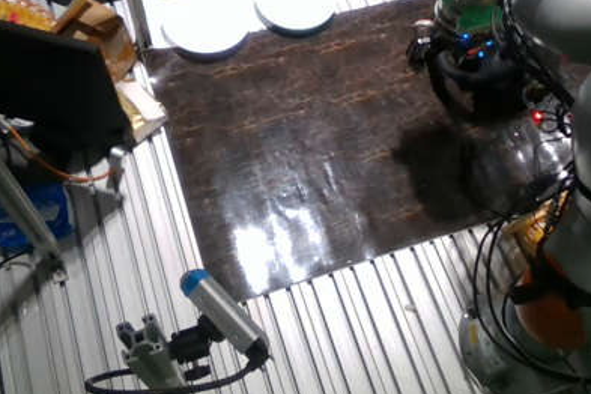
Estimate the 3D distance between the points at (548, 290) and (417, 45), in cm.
50.7
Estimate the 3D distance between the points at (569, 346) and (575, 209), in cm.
21.4
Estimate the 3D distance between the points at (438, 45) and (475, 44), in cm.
9.7
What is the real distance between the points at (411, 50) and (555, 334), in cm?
56.7
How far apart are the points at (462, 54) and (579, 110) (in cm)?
59.6
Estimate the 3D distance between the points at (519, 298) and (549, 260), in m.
0.08
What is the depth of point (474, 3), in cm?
110.3
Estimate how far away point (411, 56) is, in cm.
127.5
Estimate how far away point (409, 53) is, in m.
1.28
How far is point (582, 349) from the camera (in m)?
0.97
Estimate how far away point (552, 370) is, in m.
1.15
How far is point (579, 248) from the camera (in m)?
0.90
